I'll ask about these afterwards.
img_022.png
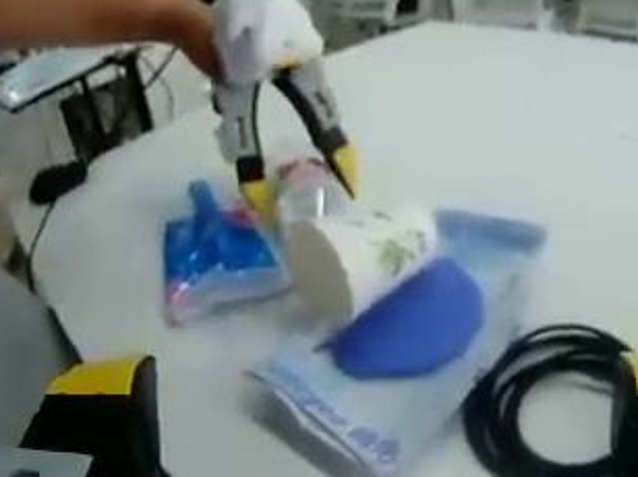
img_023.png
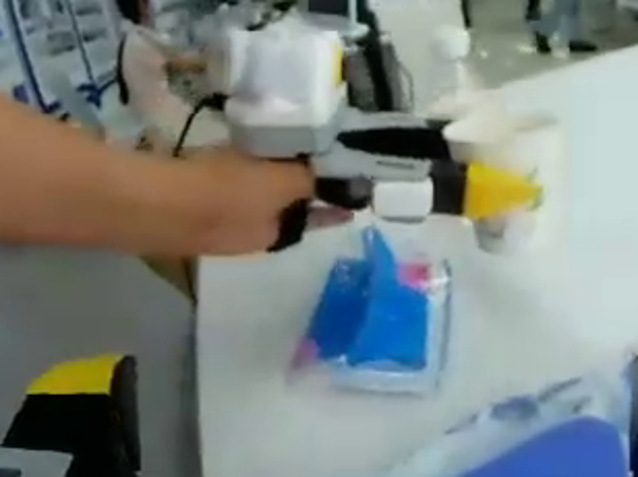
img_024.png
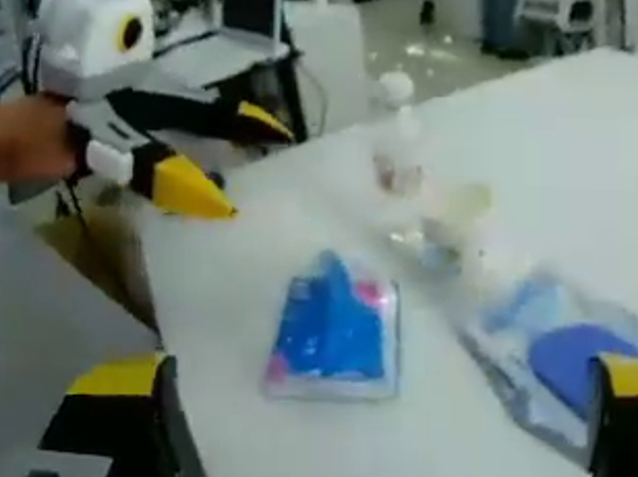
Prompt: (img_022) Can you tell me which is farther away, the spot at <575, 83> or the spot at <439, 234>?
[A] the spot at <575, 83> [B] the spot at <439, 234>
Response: A

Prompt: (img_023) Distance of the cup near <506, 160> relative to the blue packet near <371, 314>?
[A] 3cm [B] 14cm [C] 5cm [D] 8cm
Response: B

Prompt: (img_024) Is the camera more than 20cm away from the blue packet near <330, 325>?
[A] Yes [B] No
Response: A

